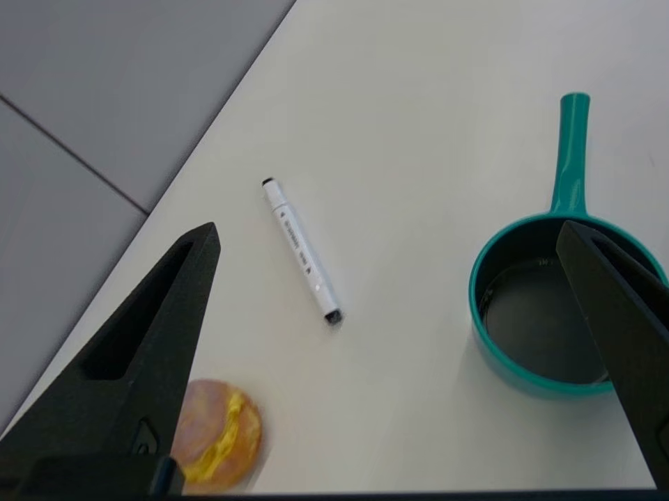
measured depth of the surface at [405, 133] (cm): 41
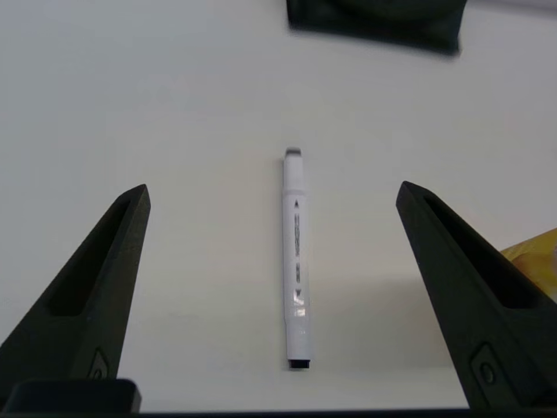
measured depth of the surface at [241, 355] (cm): 24
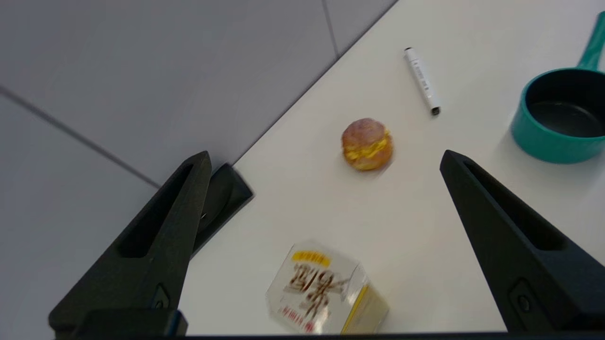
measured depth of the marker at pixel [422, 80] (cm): 51
